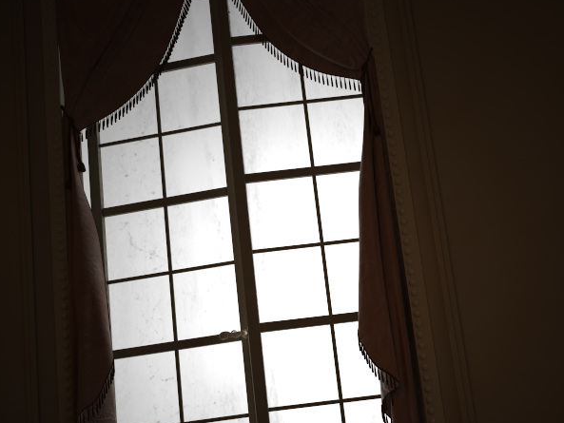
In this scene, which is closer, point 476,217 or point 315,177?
point 476,217

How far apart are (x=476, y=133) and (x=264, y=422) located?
4.37ft

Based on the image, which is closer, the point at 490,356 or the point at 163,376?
the point at 490,356

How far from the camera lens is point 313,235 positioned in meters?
3.39

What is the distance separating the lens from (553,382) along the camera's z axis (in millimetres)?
2708

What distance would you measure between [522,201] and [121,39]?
70.7 inches

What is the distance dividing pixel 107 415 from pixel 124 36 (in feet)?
5.14

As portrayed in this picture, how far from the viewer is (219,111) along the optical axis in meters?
3.72

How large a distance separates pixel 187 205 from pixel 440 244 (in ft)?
3.80

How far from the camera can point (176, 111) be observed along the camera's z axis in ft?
12.3

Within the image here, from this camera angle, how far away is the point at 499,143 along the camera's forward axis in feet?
9.85

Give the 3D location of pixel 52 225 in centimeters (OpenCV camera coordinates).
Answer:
(-91, 6, 342)

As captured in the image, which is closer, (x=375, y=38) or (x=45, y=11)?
(x=375, y=38)

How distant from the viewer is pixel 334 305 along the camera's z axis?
329 cm

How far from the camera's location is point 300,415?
3165 millimetres

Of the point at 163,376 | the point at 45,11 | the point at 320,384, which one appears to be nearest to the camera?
the point at 320,384

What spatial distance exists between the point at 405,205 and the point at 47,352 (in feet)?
4.84

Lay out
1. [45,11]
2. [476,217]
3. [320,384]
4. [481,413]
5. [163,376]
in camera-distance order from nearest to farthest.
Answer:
[481,413]
[476,217]
[320,384]
[163,376]
[45,11]

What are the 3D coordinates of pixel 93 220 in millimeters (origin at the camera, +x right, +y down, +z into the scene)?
(-743, 37, 3406)

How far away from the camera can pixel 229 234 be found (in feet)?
11.6

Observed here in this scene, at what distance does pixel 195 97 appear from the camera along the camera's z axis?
3762 millimetres

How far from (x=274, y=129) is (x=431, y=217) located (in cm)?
84

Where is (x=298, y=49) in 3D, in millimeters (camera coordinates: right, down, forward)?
(68, -652, 3490)
